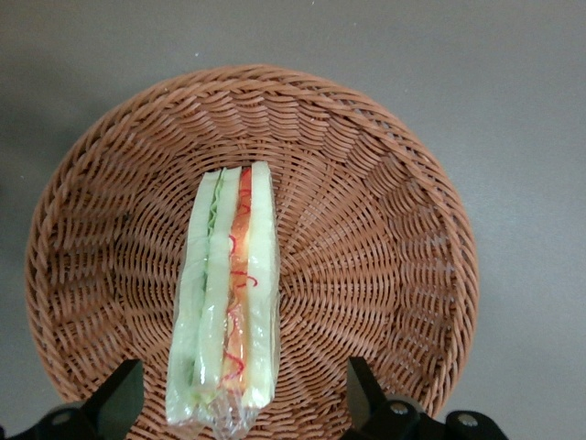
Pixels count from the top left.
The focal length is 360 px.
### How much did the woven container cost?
I can't tell its price from the photo.

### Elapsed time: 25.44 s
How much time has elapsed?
25.44 s

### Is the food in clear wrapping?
Yes, it is.

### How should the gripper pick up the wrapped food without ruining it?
Grip it gently by its sides, since it looks soft and could easily be squashed.

### In the actual world, the spot at (363, 299) is how far from the sandwich seen at (227, 303)? Reply in plain English.
The real-world distance between the spot at (363, 299) and the sandwich seen at (227, 303) is approximately 12.2 centimeters.

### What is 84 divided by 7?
12

